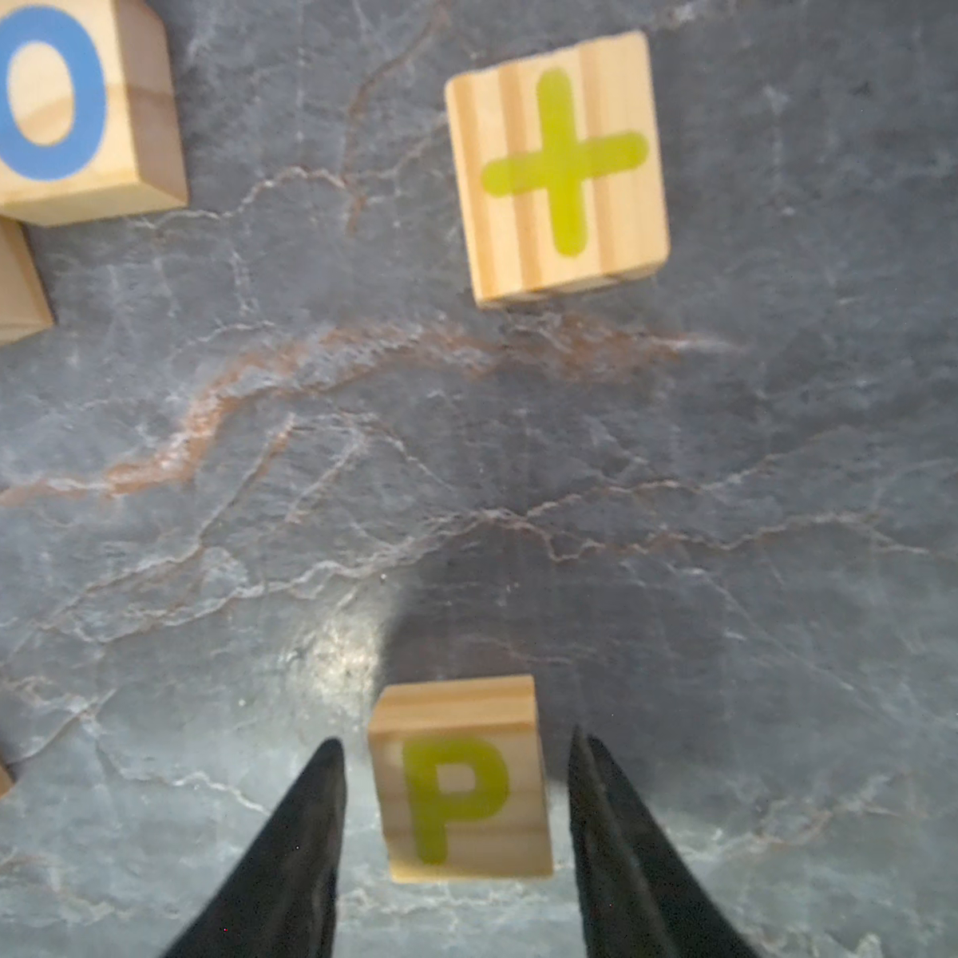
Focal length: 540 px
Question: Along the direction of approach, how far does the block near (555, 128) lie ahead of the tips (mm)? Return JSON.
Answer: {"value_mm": 27}

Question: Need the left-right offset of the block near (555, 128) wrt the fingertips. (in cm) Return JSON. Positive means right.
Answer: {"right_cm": 1.4}

